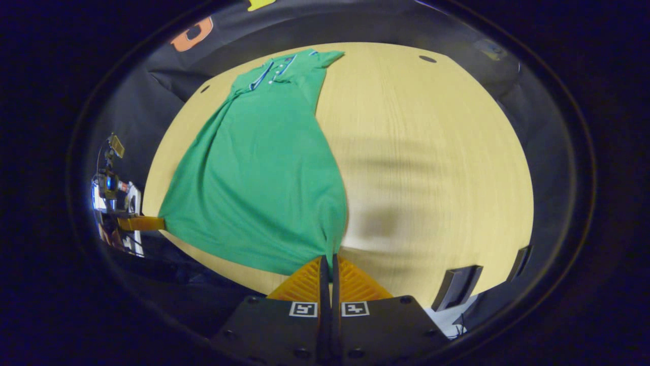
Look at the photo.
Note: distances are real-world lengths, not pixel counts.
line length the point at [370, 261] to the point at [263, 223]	5.2 inches.
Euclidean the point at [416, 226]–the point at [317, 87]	11.5 inches.
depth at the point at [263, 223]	7.2 inches.
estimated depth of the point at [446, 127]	6.9 inches.
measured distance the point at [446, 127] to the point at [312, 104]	8.3 inches.
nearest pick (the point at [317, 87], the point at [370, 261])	The point at [370, 261].
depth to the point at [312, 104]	9.0 inches.
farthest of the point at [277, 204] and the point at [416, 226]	The point at [277, 204].
